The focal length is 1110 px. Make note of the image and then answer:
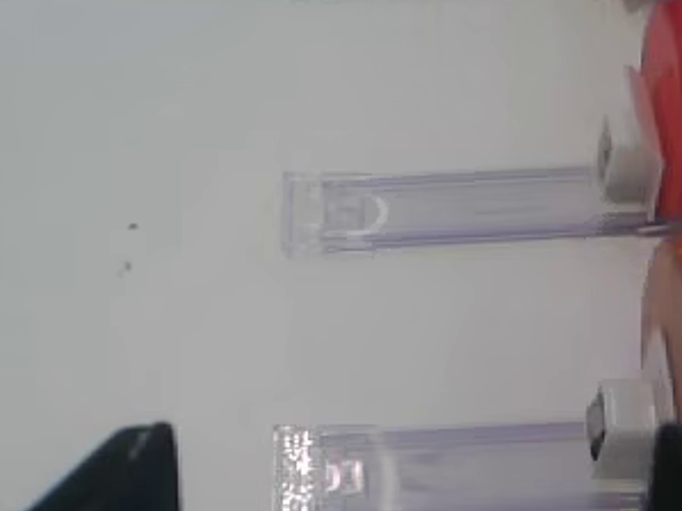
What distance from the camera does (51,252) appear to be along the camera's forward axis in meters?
0.453

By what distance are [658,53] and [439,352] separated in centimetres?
13.9

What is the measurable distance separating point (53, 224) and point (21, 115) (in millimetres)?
65

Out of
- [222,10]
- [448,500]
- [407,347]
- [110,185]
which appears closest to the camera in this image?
[448,500]

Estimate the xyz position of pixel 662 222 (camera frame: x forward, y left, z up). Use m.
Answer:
(0.433, -0.126, 0.013)

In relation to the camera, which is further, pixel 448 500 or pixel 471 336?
pixel 471 336

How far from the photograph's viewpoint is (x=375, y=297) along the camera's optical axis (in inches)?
16.84

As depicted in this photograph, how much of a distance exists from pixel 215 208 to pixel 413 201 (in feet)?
0.266

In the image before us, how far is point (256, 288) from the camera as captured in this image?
0.435 meters

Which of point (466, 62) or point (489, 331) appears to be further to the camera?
point (466, 62)

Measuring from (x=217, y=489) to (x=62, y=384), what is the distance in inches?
2.91

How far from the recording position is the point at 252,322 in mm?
426

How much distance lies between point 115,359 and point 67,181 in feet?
0.299

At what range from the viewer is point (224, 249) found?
17.59 inches

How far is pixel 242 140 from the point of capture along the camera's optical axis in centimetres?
47.8

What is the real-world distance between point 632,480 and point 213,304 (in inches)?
6.64

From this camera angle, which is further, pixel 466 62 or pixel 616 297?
pixel 466 62

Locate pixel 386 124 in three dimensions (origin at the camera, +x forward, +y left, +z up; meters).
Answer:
(0.476, -0.020, 0.056)

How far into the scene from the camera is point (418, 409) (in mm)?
399

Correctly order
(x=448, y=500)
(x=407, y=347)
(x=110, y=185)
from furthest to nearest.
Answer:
(x=110, y=185) → (x=407, y=347) → (x=448, y=500)

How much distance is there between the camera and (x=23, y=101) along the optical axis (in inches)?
19.77

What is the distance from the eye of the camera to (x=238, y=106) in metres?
0.490

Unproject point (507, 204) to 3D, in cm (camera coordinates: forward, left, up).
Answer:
(44.7, -6.7, 2.1)
